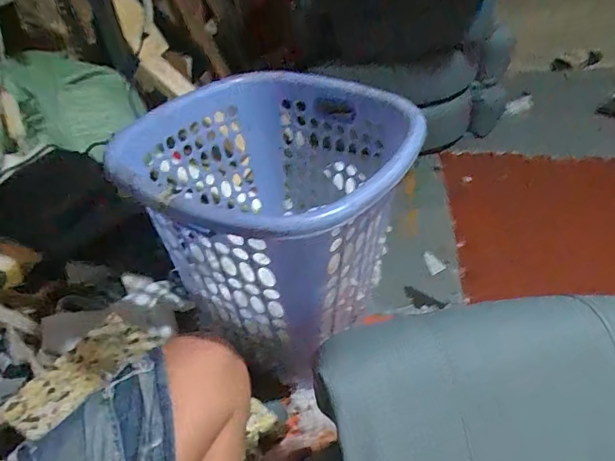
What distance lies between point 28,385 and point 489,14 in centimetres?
121.7

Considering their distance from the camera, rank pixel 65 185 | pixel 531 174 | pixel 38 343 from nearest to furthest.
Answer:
1. pixel 38 343
2. pixel 65 185
3. pixel 531 174

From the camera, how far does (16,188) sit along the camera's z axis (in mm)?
997

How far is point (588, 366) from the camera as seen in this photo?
44.2 cm

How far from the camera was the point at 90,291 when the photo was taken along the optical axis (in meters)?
0.876

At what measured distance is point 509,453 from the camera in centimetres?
40.4

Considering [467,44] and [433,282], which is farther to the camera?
[467,44]

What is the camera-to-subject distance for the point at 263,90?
2.615 feet

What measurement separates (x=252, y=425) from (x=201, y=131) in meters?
0.483

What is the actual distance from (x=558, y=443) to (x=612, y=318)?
0.160m

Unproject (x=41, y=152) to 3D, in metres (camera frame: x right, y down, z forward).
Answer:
(-0.523, -0.153, 0.911)

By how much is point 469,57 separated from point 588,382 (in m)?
0.961

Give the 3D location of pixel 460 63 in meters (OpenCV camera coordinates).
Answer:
(0.411, -0.447, 1.159)

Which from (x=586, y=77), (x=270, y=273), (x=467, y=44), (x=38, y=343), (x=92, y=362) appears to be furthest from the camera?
(x=586, y=77)

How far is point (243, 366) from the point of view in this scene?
1.808 ft

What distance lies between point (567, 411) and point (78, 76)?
112.2cm

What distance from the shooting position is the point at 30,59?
100.1 cm

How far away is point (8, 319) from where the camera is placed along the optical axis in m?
0.793

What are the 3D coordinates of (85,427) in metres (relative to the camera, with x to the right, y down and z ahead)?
(-0.228, 0.205, 0.475)

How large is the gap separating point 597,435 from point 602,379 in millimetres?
56

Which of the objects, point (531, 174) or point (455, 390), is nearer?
point (455, 390)

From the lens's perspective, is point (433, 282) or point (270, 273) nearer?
point (270, 273)

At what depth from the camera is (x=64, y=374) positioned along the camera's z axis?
704 millimetres
